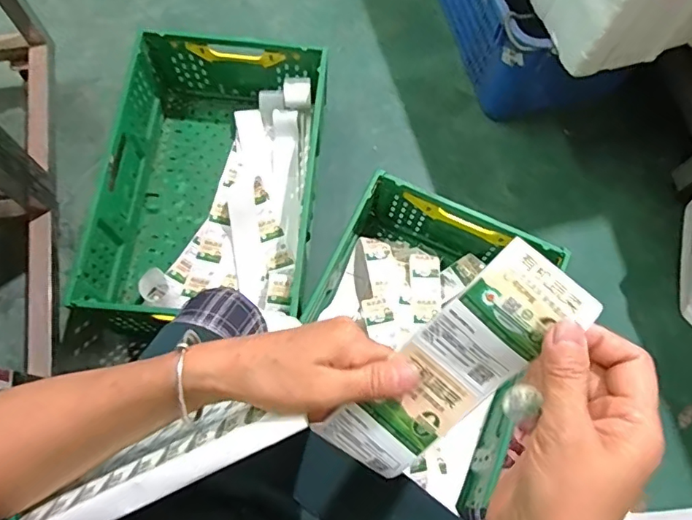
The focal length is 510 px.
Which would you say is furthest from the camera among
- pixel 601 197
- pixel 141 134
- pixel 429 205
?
pixel 601 197

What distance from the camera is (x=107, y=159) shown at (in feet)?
3.11

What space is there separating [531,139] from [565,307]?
1.11m

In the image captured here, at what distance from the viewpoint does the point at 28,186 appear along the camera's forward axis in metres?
0.98

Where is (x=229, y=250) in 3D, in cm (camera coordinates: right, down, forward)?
(-25.6, -2.0, 111.3)

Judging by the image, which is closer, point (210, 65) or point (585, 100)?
point (210, 65)

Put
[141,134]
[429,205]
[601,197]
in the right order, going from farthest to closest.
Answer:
[601,197] > [141,134] > [429,205]

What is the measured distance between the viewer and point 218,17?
1.32 m

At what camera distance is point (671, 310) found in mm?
1147

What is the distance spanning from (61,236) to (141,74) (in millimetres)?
386

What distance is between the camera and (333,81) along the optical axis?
4.081 feet

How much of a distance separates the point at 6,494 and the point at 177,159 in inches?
37.94

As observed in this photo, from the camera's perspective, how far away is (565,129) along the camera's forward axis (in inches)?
50.12

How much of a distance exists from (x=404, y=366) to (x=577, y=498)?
0.11 meters

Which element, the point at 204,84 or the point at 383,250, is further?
the point at 204,84

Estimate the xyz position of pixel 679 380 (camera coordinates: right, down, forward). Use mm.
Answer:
(724, 262, 1099)

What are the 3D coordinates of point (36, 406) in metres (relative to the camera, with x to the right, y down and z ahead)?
(-0.192, 0.091, 0.314)

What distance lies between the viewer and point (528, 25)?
101.6 centimetres

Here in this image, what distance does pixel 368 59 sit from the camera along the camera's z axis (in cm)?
132.7

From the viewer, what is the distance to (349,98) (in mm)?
1241

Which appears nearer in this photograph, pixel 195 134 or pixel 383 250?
pixel 383 250

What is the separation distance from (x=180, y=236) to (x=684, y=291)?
1.12 m

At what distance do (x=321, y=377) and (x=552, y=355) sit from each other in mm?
124
